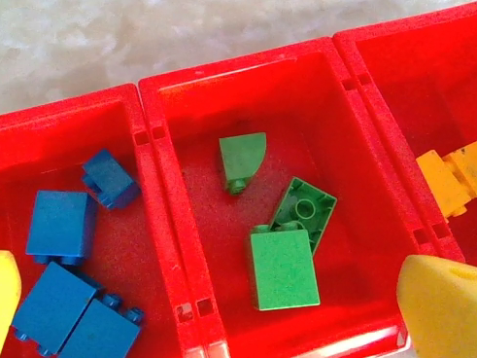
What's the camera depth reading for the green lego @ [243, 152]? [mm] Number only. 249
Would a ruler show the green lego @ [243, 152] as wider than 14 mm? Yes.
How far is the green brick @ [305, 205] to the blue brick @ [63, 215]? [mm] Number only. 155
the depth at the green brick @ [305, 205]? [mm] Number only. 255
